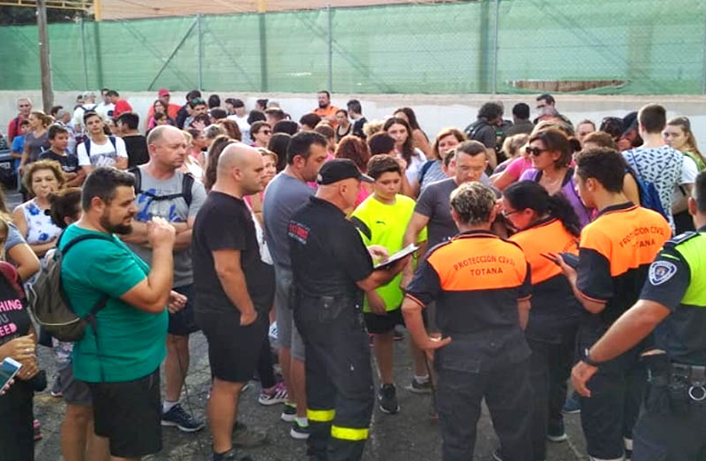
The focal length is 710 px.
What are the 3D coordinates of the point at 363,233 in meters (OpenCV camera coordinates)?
(0.07, 0.02, 4.84)

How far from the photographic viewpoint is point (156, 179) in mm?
5018

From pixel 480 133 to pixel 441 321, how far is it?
5029 millimetres

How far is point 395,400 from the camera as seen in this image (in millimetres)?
5161

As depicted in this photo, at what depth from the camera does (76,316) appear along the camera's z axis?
131 inches

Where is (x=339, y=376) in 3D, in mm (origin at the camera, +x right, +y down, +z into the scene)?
(-79, 833, 4085)

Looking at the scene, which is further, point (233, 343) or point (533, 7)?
point (533, 7)

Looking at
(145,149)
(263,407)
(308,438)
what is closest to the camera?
(308,438)

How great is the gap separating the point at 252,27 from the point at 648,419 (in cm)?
1426

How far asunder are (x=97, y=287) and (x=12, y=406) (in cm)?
67

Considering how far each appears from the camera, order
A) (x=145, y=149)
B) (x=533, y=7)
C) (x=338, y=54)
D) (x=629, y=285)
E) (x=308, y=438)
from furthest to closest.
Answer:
(x=338, y=54) > (x=533, y=7) > (x=145, y=149) > (x=308, y=438) > (x=629, y=285)

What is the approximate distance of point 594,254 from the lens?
3530 millimetres

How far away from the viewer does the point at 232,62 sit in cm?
1623

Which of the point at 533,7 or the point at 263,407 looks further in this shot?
the point at 533,7

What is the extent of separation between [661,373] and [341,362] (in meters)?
1.76

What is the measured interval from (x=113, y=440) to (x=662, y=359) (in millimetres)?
2547

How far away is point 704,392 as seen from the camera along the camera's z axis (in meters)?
2.90

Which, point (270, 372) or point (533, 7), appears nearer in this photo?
point (270, 372)

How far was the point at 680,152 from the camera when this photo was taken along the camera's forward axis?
5775 mm

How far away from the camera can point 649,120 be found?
5.67 meters

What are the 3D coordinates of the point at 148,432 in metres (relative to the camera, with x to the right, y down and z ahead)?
(-0.99, 0.98, 3.47)

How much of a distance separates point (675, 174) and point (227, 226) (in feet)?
11.7

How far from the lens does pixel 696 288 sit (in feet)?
9.54
